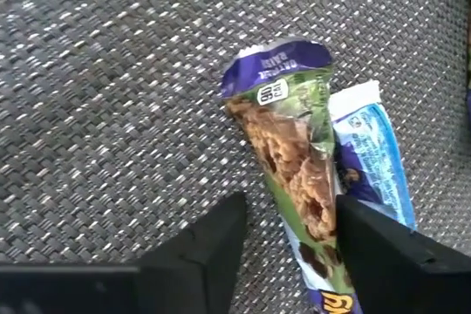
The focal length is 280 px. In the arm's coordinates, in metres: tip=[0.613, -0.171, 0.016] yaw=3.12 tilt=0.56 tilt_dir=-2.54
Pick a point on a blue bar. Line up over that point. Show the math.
Blue bar: pixel (377, 157)
Spot straight below the gripper: (295, 208)
Error right in the picture ≈ 0.025 m
Error up in the picture ≈ 0.021 m
Picture right, in the arm's axes = (cos(yaw), sin(yaw)) = (cos(3.12), sin(3.12)) = (-1.000, 0.022)
Picture up, in the arm's axes = (-sin(yaw), cos(yaw)) = (-0.022, -1.000)
Move = error right × picture right + error up × picture up = 0.025 × (-1.000, 0.022) + 0.021 × (-0.022, -1.000) = (-0.025, -0.020) m
Goal = tip + move = (0.613, -0.171) + (-0.025, -0.020) = (0.588, -0.191) m
Distance to move = √((-0.025)² + (-0.020)²) = 0.032 m
Lined up before the move (within 0.02 m)? 0.032 ≥ 0.02, so no
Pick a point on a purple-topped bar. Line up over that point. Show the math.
Purple-topped bar: pixel (288, 149)
Spot straight below the gripper: (295, 208)
Error right in the picture ≈ -0.013 m
Error up in the picture ≈ 0.023 m
Picture right, in the arm's axes = (cos(yaw), sin(yaw)) = (cos(3.12), sin(3.12)) = (-1.000, 0.022)
Picture up, in the arm's axes = (-sin(yaw), cos(yaw)) = (-0.022, -1.000)
Move = error right × picture right + error up × picture up = -0.013 × (-1.000, 0.022) + 0.023 × (-0.022, -1.000) = (0.012, -0.023) m
Goal = tip + move = (0.613, -0.171) + (0.012, -0.023) = (0.625, -0.194) m
Distance to move = √(0.012² + (-0.023)²) = 0.026 m
Lined up before the move (within 0.02 m)? 0.026 ≥ 0.02, so no
